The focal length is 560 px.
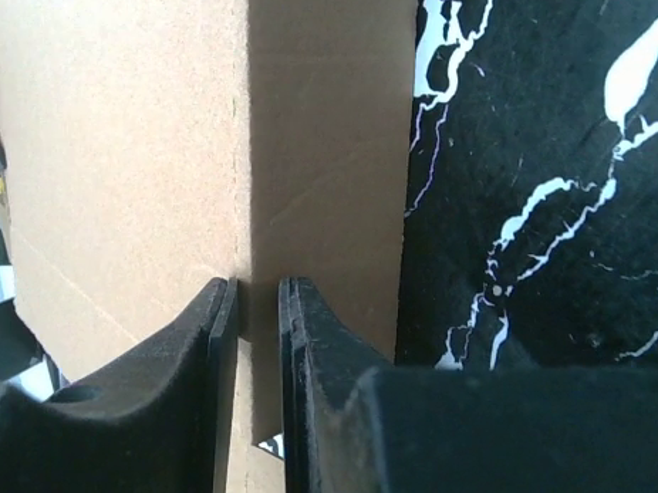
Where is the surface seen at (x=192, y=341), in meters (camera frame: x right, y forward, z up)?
(-0.023, 0.094, -0.016)

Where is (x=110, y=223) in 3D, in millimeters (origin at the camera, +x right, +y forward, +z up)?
(-90, 225, 9)

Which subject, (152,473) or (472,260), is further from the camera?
(472,260)

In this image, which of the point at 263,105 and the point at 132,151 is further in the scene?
the point at 132,151

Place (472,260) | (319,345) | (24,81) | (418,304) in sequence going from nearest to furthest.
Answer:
(319,345) → (472,260) → (418,304) → (24,81)

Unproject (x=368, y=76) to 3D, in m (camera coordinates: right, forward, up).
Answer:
(0.011, 0.151, 0.046)

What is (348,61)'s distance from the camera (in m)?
0.145

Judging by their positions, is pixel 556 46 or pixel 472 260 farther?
pixel 472 260

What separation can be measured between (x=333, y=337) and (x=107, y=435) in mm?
57

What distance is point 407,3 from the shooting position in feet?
0.496

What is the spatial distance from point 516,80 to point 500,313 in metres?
0.061

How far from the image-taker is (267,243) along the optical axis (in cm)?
14.5

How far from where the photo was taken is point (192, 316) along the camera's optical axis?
108 millimetres

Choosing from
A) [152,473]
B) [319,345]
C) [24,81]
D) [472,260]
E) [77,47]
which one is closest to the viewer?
[152,473]

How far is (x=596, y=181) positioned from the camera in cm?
12.5

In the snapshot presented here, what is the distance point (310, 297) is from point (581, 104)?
0.073 metres

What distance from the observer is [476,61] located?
14.6 centimetres

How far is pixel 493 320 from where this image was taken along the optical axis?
15.7 cm

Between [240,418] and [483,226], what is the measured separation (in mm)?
87

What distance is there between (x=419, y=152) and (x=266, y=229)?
5.5 centimetres

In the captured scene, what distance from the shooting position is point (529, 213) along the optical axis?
0.462ft

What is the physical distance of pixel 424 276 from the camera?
0.177 metres

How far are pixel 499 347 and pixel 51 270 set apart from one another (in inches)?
10.30
